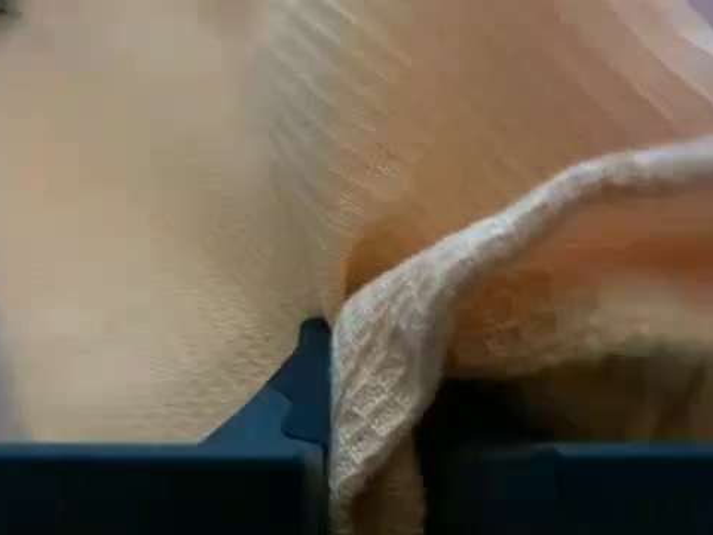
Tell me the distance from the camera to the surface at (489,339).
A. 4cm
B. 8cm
B
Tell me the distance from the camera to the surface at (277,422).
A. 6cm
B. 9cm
A
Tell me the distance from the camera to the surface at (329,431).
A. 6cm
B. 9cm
A
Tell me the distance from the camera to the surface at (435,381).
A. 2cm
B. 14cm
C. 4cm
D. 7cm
D
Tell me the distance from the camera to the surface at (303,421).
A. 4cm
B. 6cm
B
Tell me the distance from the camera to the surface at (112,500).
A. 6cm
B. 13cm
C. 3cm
C
